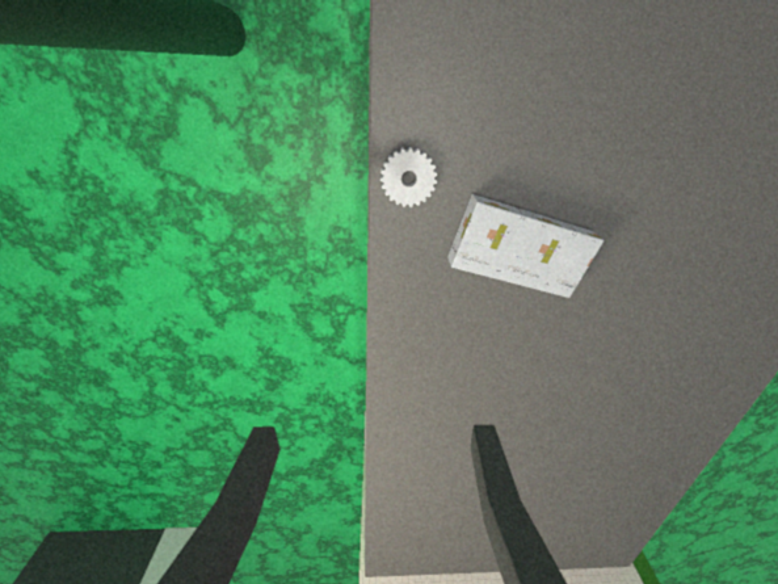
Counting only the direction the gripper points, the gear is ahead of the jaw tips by 11 in.
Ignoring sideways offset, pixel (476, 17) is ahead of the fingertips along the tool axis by 11 in.
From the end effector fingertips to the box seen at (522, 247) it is 12 in.
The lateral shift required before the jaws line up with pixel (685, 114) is 10 in right.
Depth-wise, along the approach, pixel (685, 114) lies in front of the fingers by 12 in.
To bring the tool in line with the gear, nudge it right.
